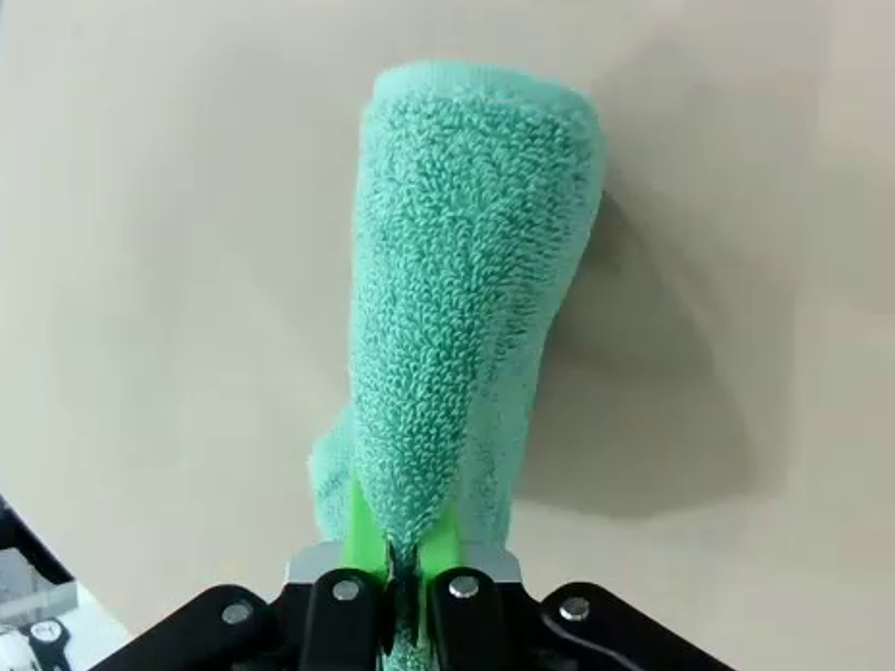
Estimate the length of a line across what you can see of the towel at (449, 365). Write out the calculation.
True size: about 8.9 cm
Edge pixels: (424, 534), (495, 68)
Size in pixels = sqrt((495 - 424)^2 + (534 - 68)^2) = 471 px
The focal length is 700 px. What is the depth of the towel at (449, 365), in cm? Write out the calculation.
Distance from the camera = focal length * true size / size in pixels = 700 * 8.9 / 471 = 13.2 cm
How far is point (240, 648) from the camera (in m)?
0.090
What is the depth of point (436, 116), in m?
0.126
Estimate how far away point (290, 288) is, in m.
0.373
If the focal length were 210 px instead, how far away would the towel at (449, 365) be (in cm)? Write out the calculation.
Distance from the camera = focal length * true size / size in pixels = 210 * 8.9 / 471 = 4.0 cm
